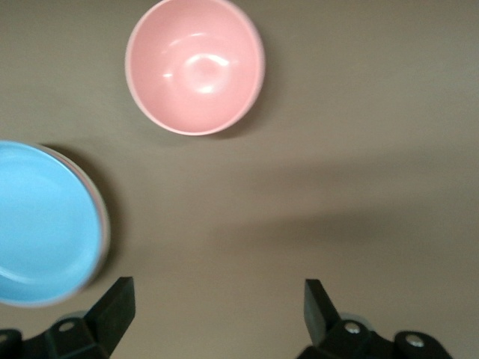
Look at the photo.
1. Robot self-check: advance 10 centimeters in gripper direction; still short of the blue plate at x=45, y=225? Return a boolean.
True
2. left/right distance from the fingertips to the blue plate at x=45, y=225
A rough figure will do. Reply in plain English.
The lateral move that lines the hand up with the blue plate at x=45, y=225 is 0.24 meters left.
